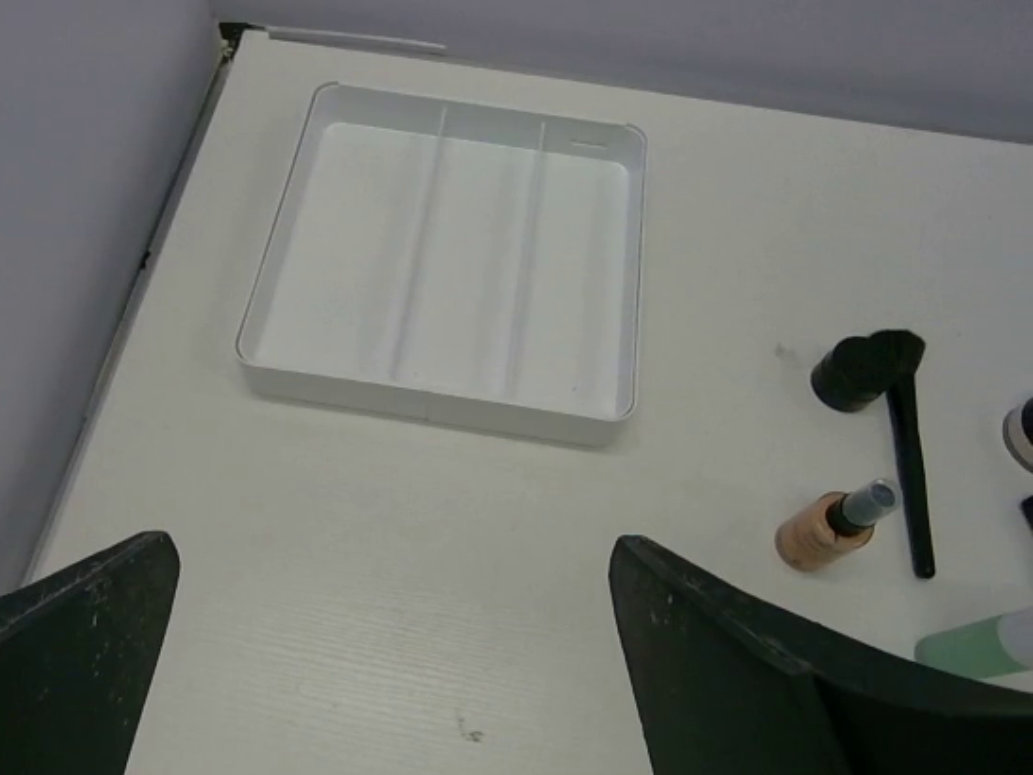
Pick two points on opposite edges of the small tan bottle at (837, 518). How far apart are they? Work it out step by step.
True size ≈ 3.5 cm
Edge pixels: (824, 495), (853, 548)
Apparent size = √((853 - 824)² + (548 - 495)²) = 60 px
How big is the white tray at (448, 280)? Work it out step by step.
True size ≈ 27.6 cm
Edge pixels: (270, 237), (637, 289)
Apparent size = √((637 - 270)² + (289 - 237)²) = 371 px
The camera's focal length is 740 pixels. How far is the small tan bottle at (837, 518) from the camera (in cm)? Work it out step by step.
Distance = focal length × true size / apparent size = 740 × 3.5 / 60 = 43.2 cm
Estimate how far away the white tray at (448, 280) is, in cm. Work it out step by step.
Distance = focal length × true size / apparent size = 740 × 27.6 / 371 = 55.1 cm
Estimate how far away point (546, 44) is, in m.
0.655
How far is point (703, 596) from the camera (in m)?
0.105
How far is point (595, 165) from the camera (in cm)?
59.9
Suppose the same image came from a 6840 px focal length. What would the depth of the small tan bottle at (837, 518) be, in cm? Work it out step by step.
Distance = focal length × true size / apparent size = 6840 × 3.5 / 60 = 399.0 cm
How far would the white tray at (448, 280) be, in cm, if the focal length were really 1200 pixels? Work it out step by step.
Distance = focal length × true size / apparent size = 1200 × 27.6 / 371 = 89.3 cm
